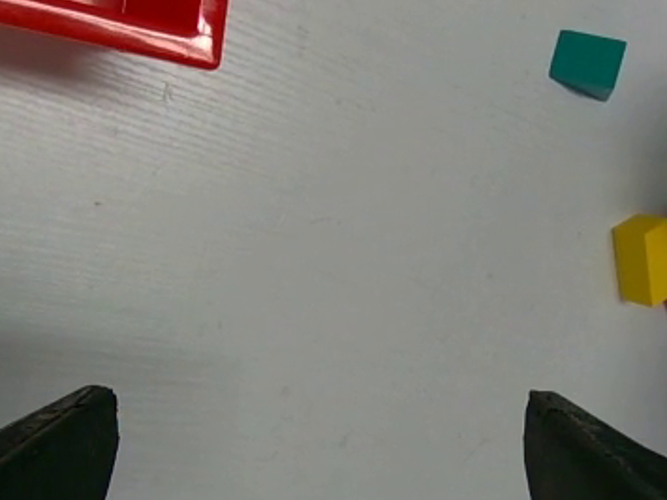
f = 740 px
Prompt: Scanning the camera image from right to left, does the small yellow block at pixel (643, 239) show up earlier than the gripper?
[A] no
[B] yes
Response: [B]

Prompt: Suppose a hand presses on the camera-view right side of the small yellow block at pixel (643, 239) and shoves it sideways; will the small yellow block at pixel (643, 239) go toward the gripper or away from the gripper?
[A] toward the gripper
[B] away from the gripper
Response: [A]

